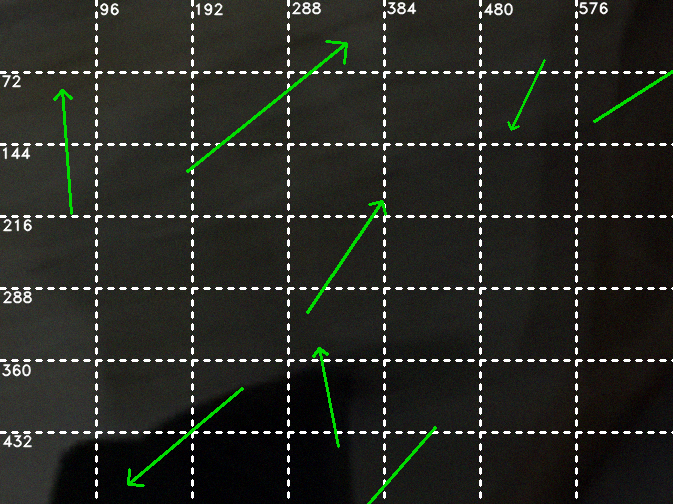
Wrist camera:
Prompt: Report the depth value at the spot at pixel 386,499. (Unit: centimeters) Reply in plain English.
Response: Close to 22.0cm.

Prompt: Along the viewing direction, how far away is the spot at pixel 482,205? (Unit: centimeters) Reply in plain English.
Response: The spot at pixel 482,205 sits about 20.2cm away.

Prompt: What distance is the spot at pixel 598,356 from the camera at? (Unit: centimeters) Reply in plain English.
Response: Maybe 20.6cm.

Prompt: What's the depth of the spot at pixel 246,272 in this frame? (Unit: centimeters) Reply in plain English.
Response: 20.7cm from the camera.

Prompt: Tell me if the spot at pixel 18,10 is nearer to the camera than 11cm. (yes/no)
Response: No

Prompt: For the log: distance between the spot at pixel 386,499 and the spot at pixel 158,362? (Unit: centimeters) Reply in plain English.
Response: The distance is about 5.5cm.

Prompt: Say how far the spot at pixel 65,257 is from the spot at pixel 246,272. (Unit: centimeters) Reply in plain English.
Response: Around 3.5cm, point to point.

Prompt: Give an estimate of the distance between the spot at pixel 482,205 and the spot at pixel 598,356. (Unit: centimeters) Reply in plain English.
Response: 3.8cm or so.

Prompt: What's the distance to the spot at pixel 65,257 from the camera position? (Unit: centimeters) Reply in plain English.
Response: Looks like 20.6cm.

